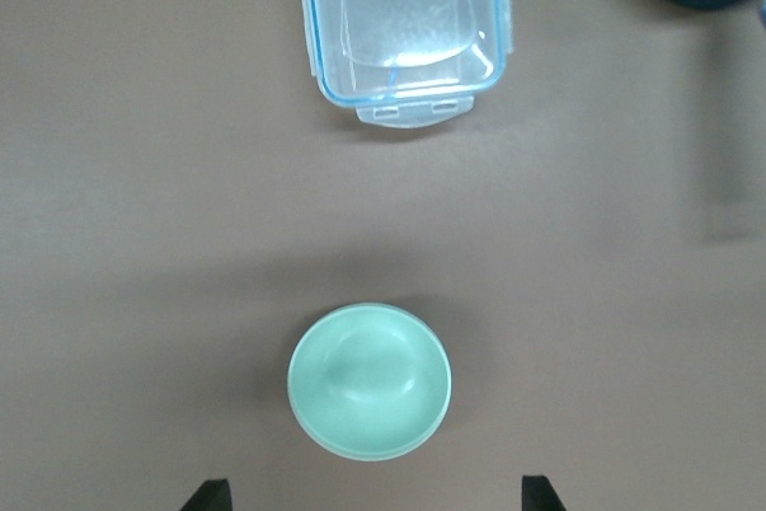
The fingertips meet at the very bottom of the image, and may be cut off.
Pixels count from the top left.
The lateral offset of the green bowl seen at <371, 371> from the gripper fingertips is 0.021 meters to the left.
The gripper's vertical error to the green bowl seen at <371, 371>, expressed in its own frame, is 0.031 meters down.
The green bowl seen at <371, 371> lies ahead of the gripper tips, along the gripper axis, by 0.278 meters.
